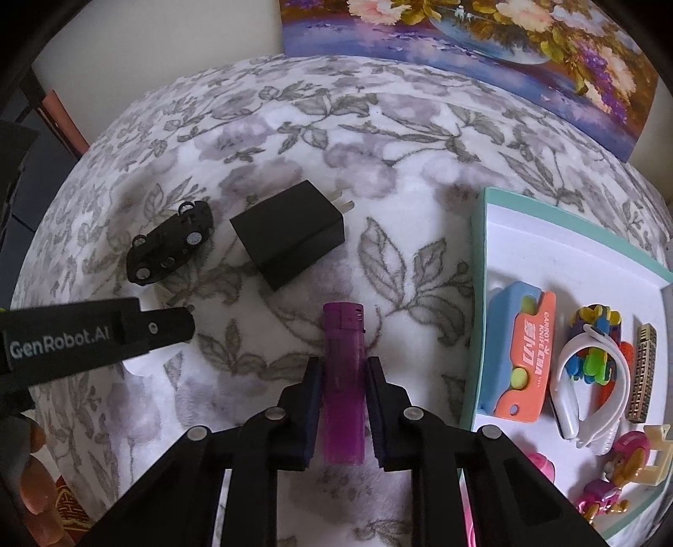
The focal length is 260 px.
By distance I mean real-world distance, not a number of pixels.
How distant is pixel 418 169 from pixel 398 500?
205 millimetres

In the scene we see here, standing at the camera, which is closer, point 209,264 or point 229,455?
point 229,455

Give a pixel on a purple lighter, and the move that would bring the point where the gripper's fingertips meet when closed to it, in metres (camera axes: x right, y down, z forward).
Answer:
(343, 378), offset (0.000, 0.001, -0.016)

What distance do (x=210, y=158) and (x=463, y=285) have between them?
231 millimetres

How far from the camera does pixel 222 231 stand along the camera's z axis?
0.524ft

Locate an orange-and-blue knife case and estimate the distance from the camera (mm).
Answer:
(522, 358), 95 mm

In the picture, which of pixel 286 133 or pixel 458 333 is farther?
pixel 286 133

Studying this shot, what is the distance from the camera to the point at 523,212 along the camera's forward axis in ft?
0.411

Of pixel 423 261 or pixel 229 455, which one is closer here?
pixel 229 455

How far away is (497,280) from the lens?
0.130m

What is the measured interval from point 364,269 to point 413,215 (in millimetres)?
48

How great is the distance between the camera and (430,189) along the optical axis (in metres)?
0.156

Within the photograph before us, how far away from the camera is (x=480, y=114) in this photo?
17.5cm

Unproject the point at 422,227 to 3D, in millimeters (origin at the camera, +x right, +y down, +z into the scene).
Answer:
(49, -42, 147)

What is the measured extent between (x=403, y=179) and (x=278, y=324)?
12.4 centimetres

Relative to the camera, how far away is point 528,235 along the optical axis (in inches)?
5.38

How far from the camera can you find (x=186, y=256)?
0.480ft

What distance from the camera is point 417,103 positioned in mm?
182

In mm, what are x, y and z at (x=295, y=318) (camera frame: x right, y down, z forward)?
(-24, 12, 136)
